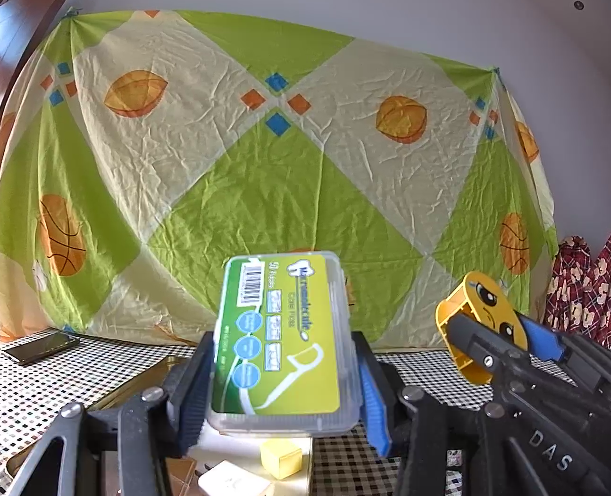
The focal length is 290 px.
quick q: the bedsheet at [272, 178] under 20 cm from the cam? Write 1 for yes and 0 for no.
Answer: 0
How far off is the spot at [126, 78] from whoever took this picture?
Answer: 44.3 cm
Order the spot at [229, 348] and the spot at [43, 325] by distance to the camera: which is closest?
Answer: the spot at [229, 348]
